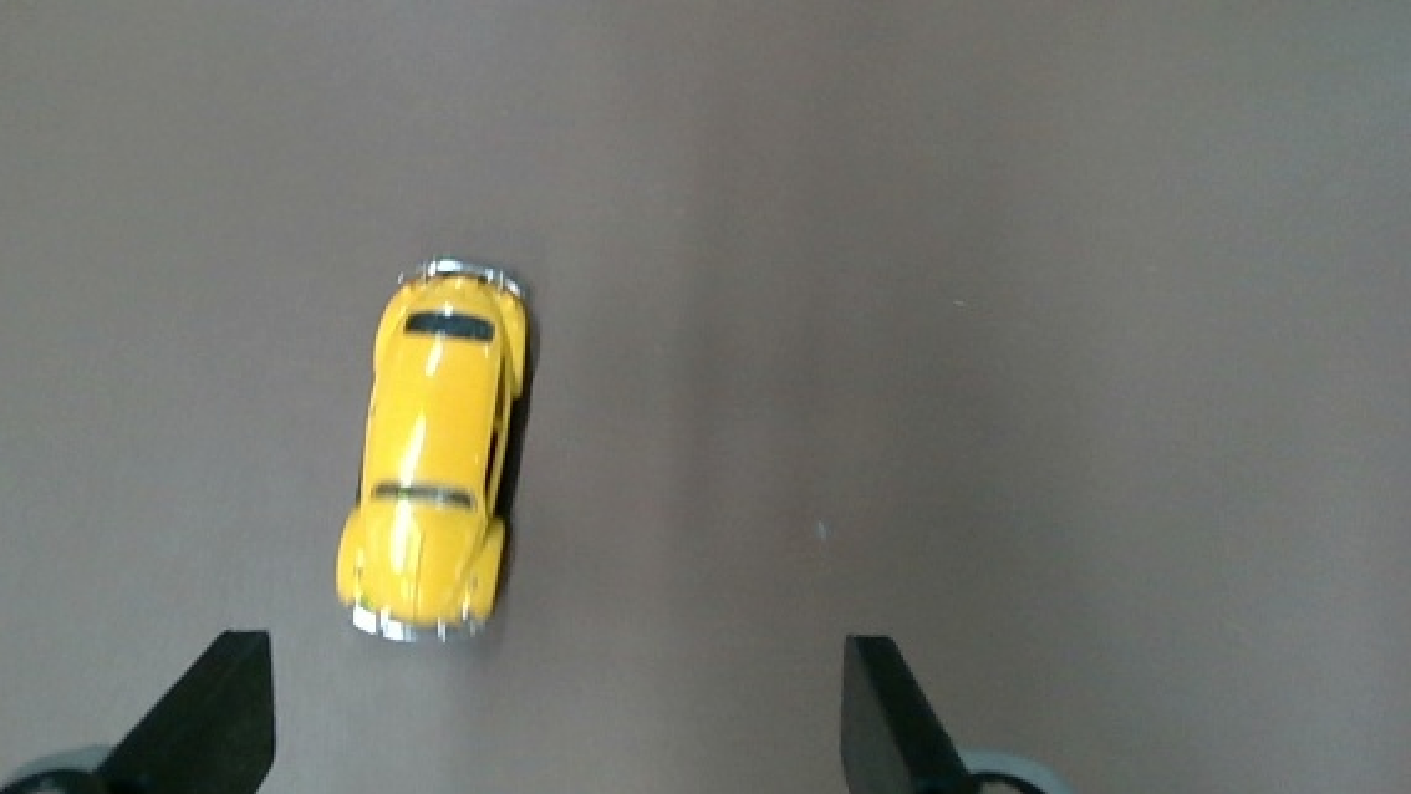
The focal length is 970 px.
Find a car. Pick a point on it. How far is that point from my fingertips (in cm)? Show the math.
Where the fingertips would meet: pixel (561, 654), depth ≈ 16.4 cm
Car: pixel (434, 454), depth ≈ 28.3 cm
Ahead = object depth − fingertip depth = 28.3 − 16.4 = 11.9 cm
Right of the fingertips ≈ -4.5 cm
Down from the fingertips ≈ -1.4 cm
Total distance = √(ahead² + right² + down²) = √(11.9² + (-4.5)² + (-1.4)²) = 12.8 cm
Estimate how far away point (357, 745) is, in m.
0.288
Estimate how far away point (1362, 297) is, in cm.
35.9
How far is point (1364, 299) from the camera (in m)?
0.359
